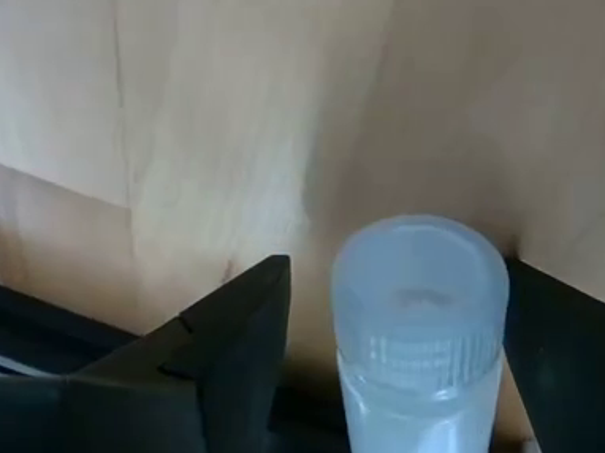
| camera depth of the white ribbed cap | 0.095 m |
| width (the white ribbed cap) | 0.033 m |
